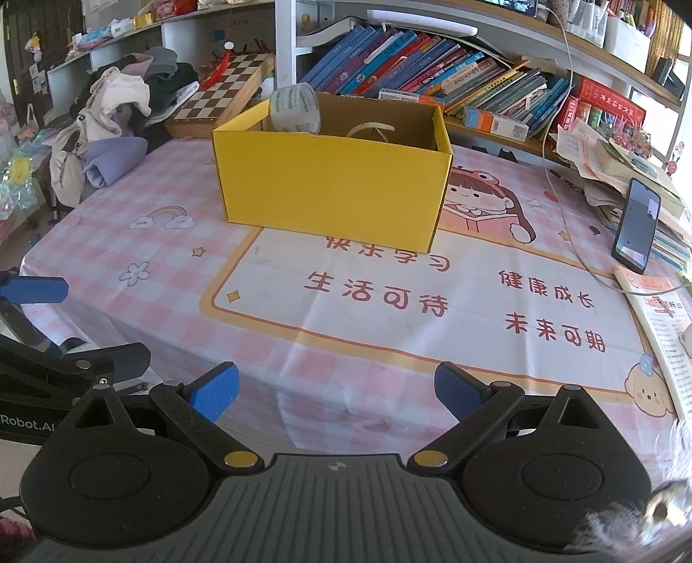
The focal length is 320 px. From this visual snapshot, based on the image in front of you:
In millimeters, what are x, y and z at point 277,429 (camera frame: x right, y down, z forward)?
(-49, 121, 256)

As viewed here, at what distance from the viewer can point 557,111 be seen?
0.523 metres

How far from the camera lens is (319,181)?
11.92 inches

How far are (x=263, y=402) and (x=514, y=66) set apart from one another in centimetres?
76.8

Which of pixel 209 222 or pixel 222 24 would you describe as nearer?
pixel 209 222

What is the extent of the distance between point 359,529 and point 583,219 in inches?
23.66

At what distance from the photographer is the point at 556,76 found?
19.38 inches

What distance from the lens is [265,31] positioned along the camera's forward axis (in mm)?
746

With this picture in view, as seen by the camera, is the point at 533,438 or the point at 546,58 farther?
the point at 546,58

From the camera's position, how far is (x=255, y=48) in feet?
2.421

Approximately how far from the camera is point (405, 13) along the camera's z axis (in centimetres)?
42.1

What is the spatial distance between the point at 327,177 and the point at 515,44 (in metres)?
0.699

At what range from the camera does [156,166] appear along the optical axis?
0.491 meters

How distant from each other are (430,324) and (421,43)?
0.627 metres

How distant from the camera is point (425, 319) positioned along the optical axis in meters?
0.276

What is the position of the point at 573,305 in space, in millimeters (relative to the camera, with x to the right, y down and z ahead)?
(270, 20, 292)

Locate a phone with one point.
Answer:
(638, 225)

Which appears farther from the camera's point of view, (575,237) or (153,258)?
(575,237)
